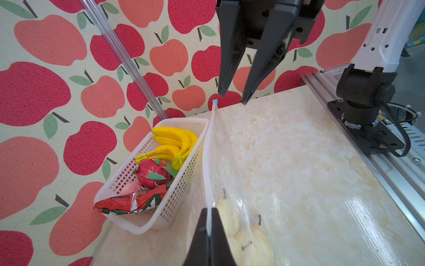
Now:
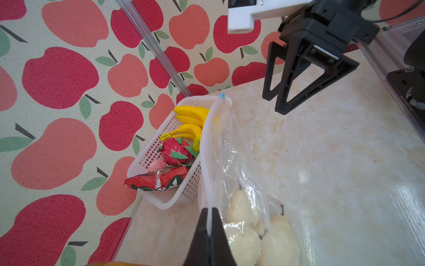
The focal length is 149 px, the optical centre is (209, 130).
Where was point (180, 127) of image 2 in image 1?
[158, 148]
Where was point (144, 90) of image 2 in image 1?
[119, 111]
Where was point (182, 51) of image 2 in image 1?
[161, 77]
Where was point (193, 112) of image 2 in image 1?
[172, 132]
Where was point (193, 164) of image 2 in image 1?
[172, 184]
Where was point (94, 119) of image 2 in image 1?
[60, 139]
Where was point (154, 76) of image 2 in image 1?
[132, 98]
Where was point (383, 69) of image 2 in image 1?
[324, 100]
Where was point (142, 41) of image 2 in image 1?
[121, 65]
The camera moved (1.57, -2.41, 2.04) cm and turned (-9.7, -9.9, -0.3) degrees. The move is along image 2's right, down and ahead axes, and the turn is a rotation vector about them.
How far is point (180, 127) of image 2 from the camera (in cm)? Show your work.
Same point in image 1: (158, 148)
Lens distortion: small
With the camera's turn undone = (158, 148) rotated by (9.7, 9.9, 0.3) degrees = (186, 122)
Disparity in x = 186 - 180 = 6 px, too small to triangulate
Depth by eye: about 56.4 cm
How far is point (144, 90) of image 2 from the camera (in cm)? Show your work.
Same point in image 1: (119, 111)
Lens distortion: small
With the camera's turn undone = (119, 111) rotated by (9.7, 9.9, 0.3) degrees = (149, 87)
Disparity in x = 149 - 144 = 5 px, too small to triangulate
Depth by eye: about 65.8 cm
